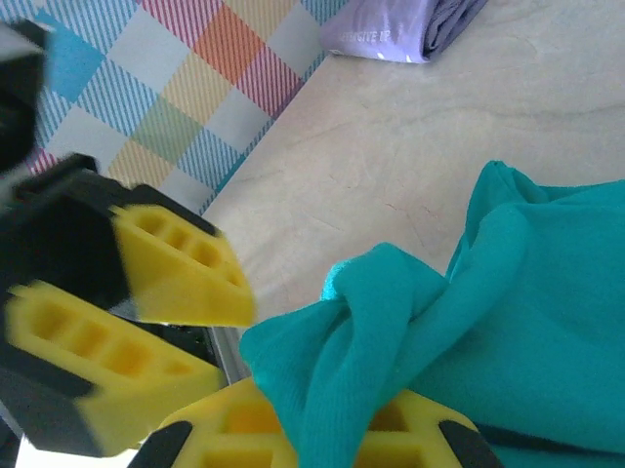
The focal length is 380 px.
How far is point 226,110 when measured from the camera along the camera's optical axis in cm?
66.5

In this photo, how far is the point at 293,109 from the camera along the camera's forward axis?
622 millimetres

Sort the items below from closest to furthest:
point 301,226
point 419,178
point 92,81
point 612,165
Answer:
point 612,165 → point 419,178 → point 301,226 → point 92,81

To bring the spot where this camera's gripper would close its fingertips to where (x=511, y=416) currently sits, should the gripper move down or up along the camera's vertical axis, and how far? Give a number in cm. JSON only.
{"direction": "down", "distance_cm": 2.8}

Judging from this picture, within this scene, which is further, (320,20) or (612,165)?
(320,20)

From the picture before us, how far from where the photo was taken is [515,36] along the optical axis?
0.37 meters

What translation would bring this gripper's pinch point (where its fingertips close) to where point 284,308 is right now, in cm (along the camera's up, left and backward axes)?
(-4.5, 2.7, -32.7)

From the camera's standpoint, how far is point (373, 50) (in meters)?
0.48

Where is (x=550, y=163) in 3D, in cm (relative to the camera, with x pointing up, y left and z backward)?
(5.4, -18.3, -28.7)

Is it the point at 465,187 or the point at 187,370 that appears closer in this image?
the point at 187,370

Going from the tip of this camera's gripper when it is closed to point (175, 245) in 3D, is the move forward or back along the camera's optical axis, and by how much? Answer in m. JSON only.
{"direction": "forward", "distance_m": 0.060}

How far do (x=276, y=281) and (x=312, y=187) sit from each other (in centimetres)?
12.7

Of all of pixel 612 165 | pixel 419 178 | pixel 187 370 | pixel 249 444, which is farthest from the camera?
pixel 419 178

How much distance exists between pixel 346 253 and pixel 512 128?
0.19 metres

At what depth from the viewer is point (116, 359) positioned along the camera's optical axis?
112 mm

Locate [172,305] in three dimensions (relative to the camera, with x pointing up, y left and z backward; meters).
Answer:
(-0.029, 0.057, -0.160)

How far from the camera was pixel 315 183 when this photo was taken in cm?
48.8

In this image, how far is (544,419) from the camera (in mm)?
132

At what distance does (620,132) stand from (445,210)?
129mm

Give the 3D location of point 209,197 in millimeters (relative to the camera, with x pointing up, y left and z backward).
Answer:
(72, 187, -730)

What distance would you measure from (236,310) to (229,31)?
1.924ft

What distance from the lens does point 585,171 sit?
10.51 inches

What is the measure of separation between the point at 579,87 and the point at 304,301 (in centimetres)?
30.5

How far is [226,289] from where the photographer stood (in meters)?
0.15

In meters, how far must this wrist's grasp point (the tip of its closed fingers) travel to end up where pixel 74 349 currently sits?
0.07

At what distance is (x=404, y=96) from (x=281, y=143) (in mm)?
219

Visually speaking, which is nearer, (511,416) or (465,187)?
(511,416)
